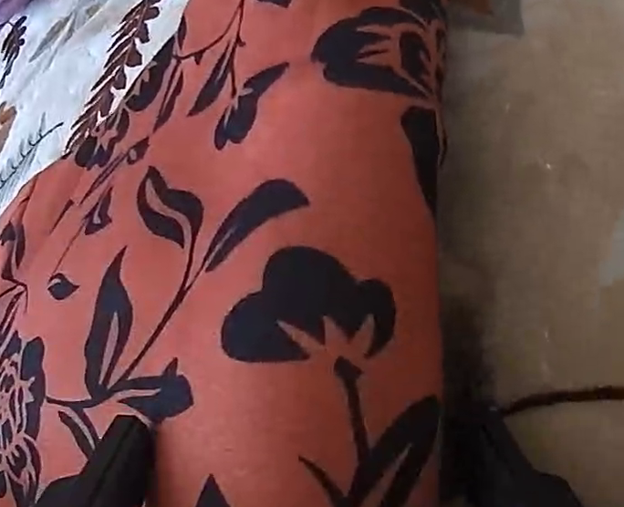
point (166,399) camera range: 3.9in
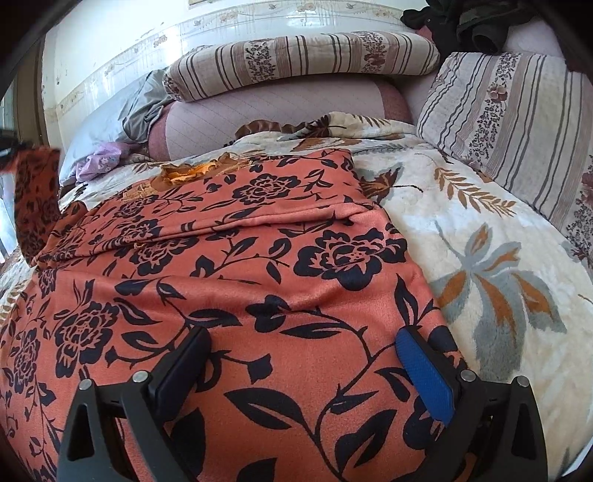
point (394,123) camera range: 18.7in
